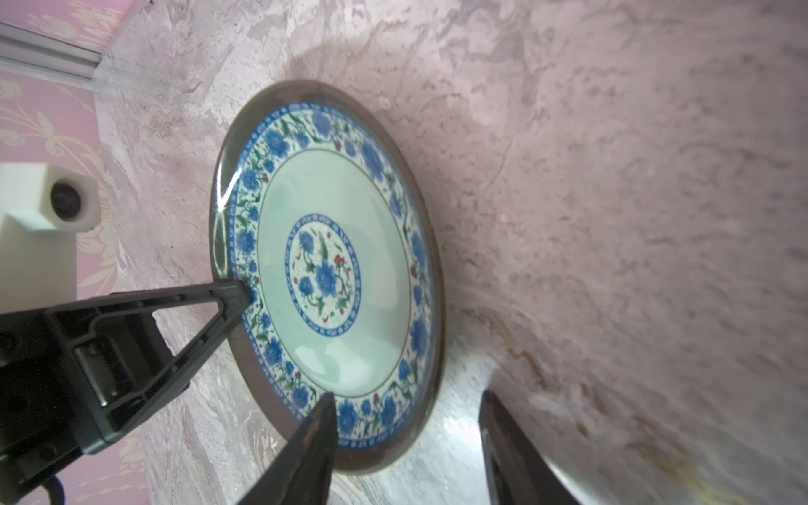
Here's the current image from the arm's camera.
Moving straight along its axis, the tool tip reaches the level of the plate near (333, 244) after 50 mm.
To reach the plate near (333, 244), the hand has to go left.
